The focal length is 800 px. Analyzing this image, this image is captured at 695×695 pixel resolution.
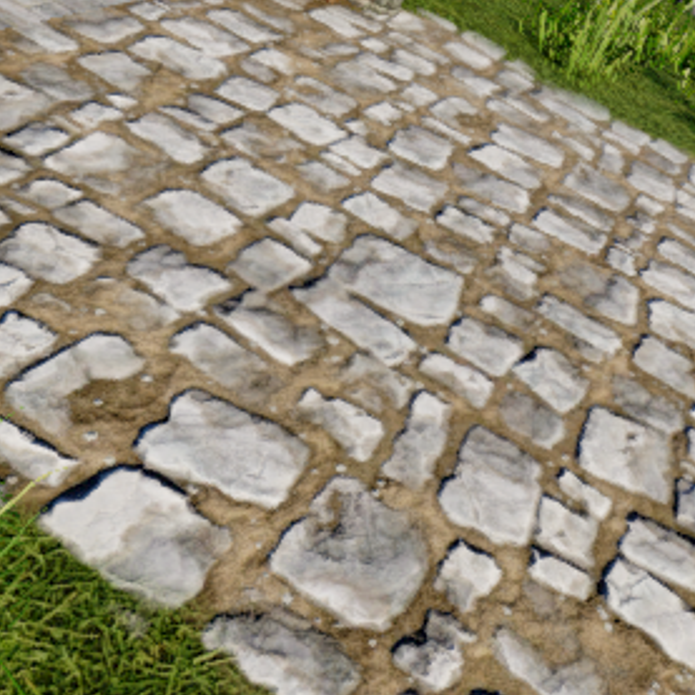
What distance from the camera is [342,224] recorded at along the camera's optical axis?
3355 mm

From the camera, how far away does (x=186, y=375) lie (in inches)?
102

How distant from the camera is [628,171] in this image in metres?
4.50

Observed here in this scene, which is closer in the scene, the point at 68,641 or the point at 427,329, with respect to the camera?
the point at 68,641

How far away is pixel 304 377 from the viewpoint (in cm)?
268

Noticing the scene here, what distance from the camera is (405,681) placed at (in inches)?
79.9

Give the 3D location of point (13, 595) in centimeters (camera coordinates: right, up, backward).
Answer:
(-70, -53, -201)

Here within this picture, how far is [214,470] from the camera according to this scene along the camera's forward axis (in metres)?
2.35

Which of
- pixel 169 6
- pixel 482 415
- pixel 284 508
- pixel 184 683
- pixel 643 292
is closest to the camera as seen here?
pixel 184 683

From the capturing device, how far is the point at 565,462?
105 inches

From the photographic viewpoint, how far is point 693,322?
3467mm

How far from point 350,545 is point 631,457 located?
3.62 feet

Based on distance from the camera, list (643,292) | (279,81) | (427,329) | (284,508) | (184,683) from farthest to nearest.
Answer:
(279,81) > (643,292) > (427,329) > (284,508) > (184,683)

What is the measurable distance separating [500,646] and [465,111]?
3168mm

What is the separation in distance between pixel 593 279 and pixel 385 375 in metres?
1.30

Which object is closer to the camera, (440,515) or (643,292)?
(440,515)

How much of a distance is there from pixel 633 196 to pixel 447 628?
295cm

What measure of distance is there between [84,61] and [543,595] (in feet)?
9.90

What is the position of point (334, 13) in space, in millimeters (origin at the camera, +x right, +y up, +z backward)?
(-59, 2125, -5020)

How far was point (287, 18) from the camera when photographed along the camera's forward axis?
4751mm

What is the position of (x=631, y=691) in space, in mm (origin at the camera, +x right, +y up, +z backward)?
(774, -921, -2151)

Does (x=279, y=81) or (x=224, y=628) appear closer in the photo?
(x=224, y=628)

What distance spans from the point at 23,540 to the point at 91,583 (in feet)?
0.63
